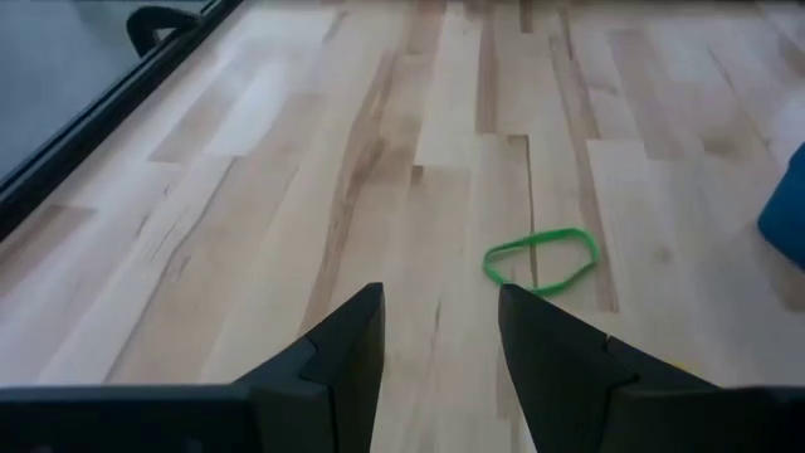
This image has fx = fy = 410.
(1) Looking at this frame, should the TCP go left to align with the blue bin near (781, 222)?
Solution: No.
(2) What's the remaining forward stroke to the blue bin near (781, 222) (millimetres)?
Solution: 128
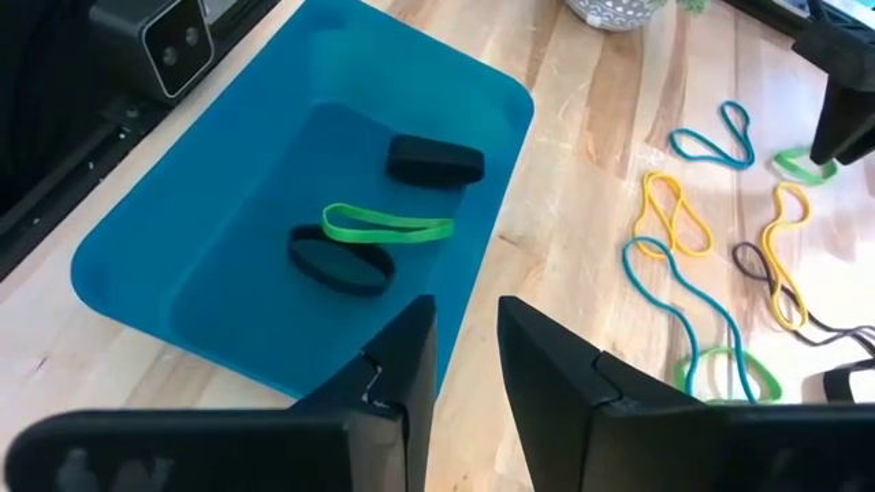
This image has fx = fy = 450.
(3) Looking at this frame, should the TCP go left to align with the blue bin near (183, 271)?
Solution: Yes.
(4) What's the remaining forward stroke to the blue bin near (183, 271) (millimetres)?
Solution: 92
